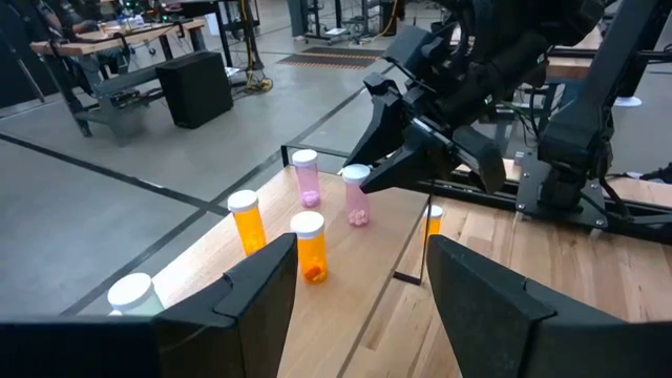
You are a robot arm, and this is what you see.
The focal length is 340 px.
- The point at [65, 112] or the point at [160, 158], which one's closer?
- The point at [160, 158].
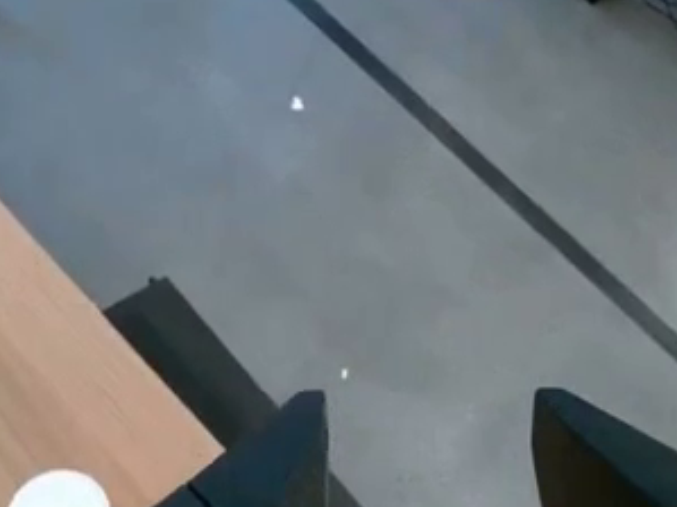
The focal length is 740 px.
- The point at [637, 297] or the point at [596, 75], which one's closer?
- The point at [637, 297].
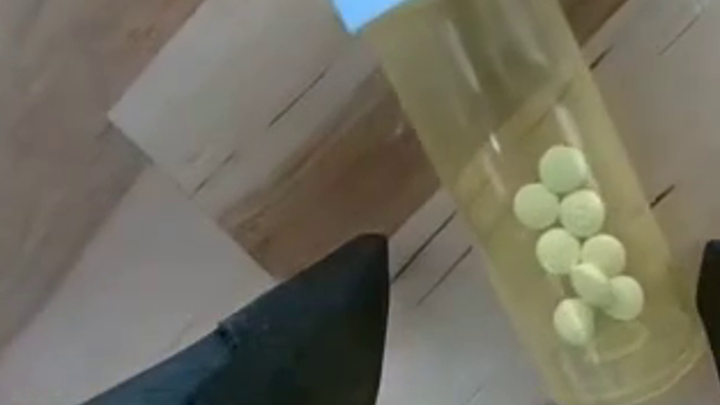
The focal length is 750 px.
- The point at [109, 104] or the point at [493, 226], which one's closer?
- The point at [493, 226].
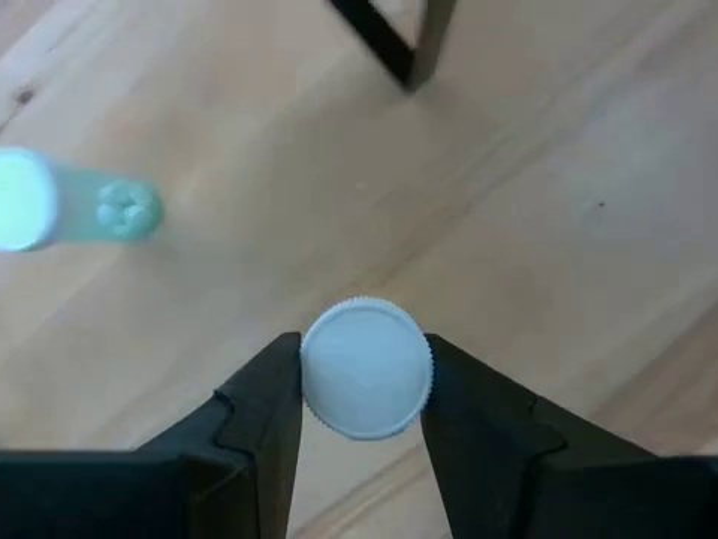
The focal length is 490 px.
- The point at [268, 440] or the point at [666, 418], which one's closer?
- The point at [268, 440].
